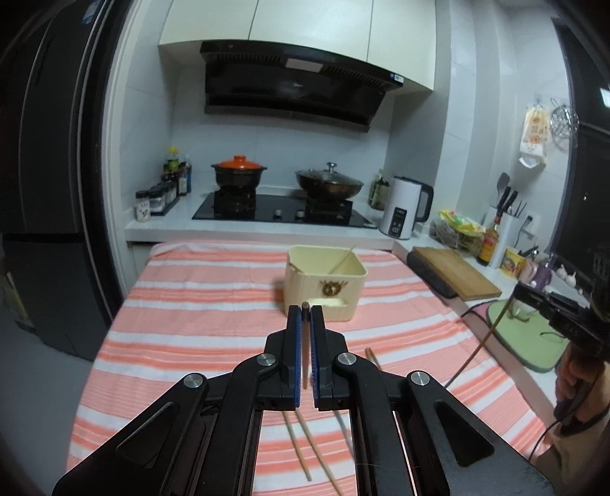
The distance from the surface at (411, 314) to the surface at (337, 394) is 23 in.
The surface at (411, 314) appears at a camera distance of 22 in.
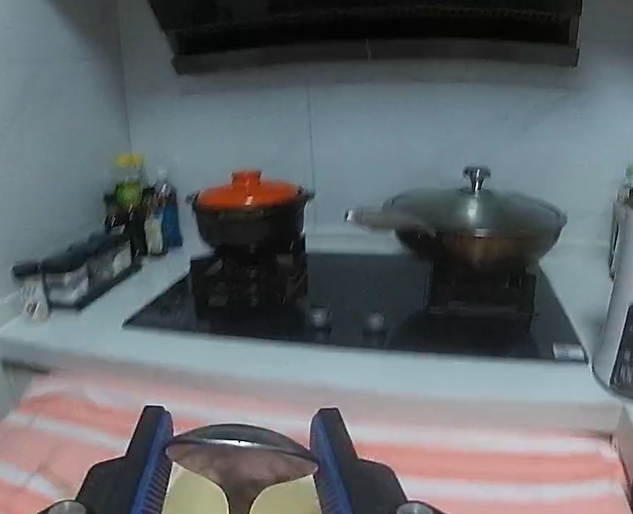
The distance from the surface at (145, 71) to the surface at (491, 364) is 41 in.
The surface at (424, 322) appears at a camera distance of 31 in.
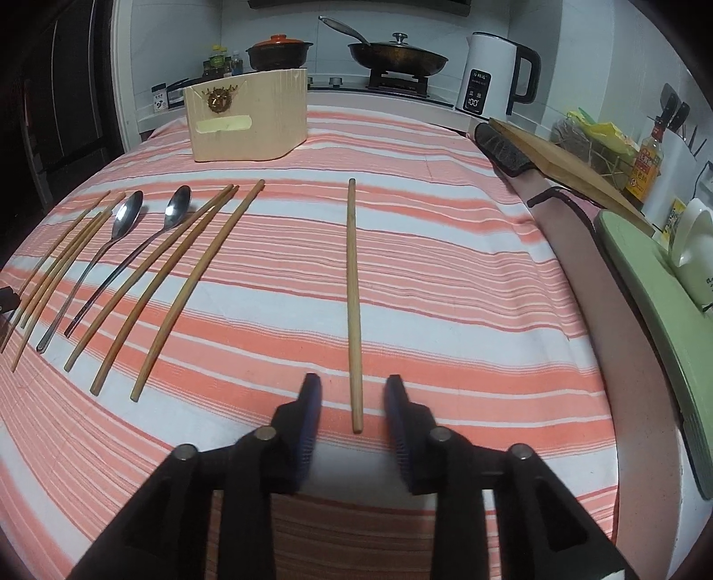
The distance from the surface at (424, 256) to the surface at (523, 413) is 5 in.
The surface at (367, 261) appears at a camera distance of 7 in.
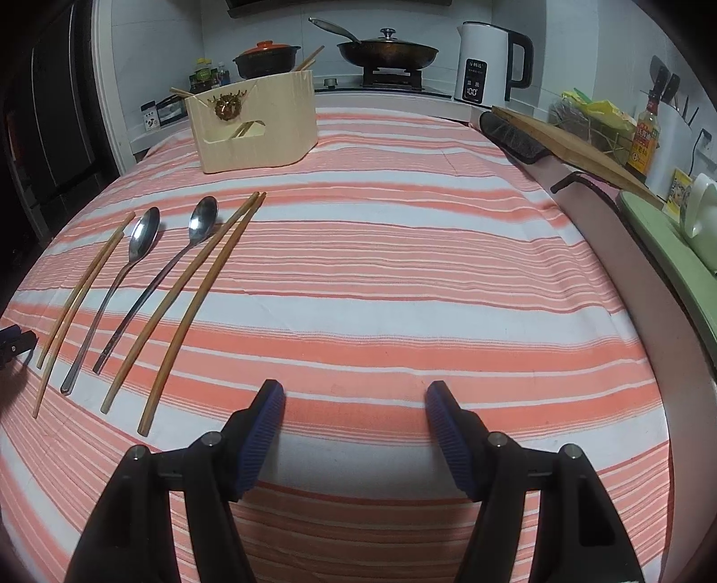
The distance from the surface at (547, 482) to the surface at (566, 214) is 11 in.
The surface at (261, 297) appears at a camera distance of 6 in.
